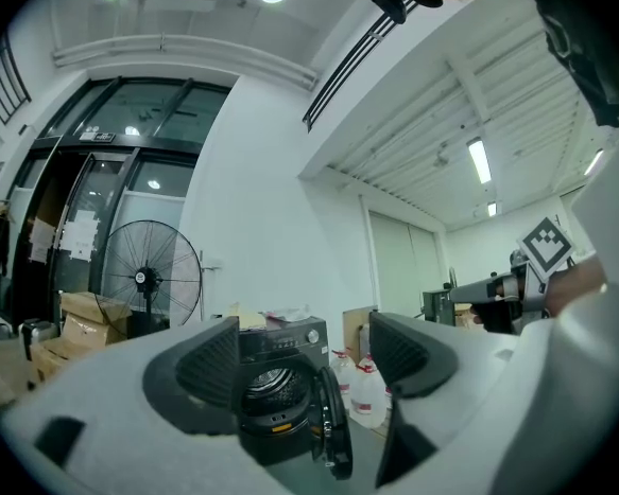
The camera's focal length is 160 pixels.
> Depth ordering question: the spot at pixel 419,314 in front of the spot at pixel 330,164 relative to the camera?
No
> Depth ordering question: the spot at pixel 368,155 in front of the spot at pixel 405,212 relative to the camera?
Yes
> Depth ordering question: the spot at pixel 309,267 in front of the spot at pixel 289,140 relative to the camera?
Yes
